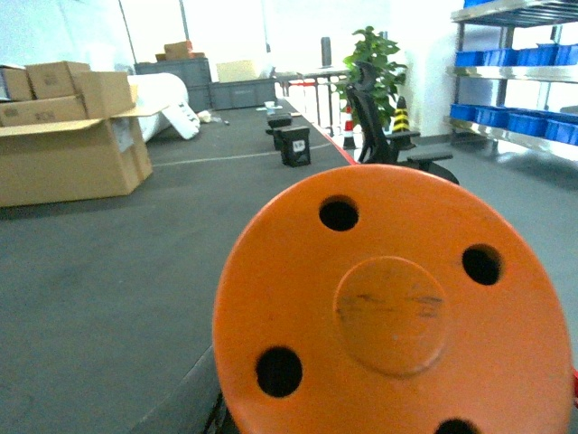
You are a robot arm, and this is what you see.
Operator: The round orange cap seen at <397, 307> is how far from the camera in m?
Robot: About 0.070 metres.
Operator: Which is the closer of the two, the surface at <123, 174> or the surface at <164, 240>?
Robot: The surface at <164, 240>.
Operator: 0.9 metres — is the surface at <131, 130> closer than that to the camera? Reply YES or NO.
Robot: NO.
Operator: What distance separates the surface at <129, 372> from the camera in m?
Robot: About 0.492 metres.
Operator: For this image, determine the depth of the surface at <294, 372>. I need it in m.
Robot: About 0.073 metres.
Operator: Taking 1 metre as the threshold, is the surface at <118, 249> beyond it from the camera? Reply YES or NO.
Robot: NO.
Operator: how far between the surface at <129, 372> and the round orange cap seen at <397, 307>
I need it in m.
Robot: About 0.522 metres.
